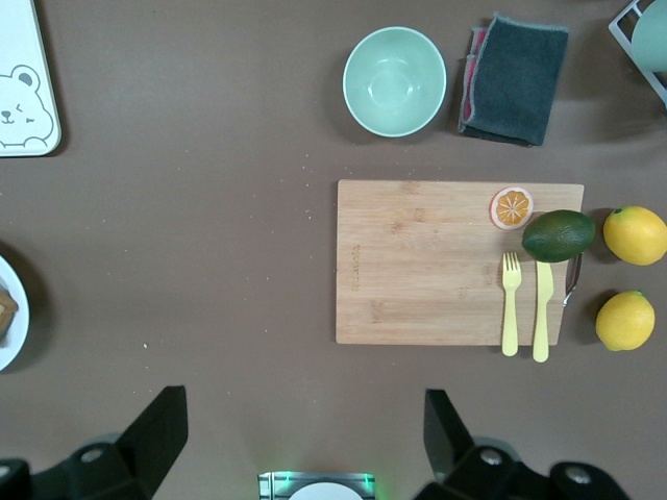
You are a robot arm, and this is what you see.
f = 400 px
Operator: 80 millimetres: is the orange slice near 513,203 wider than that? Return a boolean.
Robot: False
